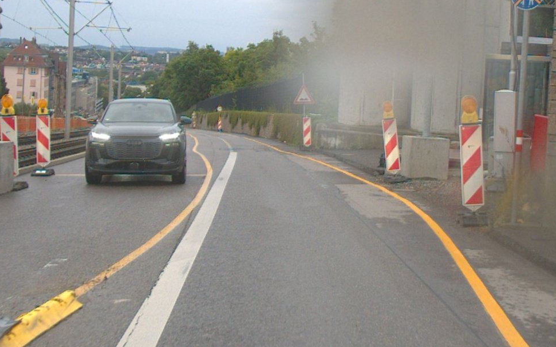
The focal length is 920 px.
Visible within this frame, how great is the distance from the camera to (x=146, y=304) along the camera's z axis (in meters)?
7.23

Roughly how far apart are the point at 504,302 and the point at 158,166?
1167cm

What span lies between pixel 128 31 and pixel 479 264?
43.0 m

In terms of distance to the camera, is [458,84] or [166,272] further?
[458,84]

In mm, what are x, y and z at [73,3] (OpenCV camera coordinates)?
(-11041, -8730, 49683)

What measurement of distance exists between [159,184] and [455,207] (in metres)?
6.06

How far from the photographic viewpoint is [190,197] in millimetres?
15488

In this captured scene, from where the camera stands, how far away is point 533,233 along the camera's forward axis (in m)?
10.6

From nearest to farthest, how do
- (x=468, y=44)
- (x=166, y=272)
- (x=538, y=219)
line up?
(x=166, y=272), (x=538, y=219), (x=468, y=44)

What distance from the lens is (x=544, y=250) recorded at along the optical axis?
9353mm

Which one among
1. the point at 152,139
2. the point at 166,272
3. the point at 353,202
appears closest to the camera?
the point at 166,272

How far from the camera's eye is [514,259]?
946cm

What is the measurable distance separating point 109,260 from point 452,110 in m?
24.9

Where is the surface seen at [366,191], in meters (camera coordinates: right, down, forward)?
(1.63, 0.31, 17.18)

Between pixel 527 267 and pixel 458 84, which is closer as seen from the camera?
pixel 527 267

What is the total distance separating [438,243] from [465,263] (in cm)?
146

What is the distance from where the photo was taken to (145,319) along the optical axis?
22.6ft

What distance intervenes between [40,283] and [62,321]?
1.65 metres

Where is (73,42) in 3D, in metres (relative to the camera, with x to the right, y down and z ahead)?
(-11.09, -6.80, 49.90)

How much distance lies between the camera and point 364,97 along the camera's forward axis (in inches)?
1402

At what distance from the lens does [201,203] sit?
1465 centimetres

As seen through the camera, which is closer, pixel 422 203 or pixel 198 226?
pixel 198 226

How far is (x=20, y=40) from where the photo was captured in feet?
54.9
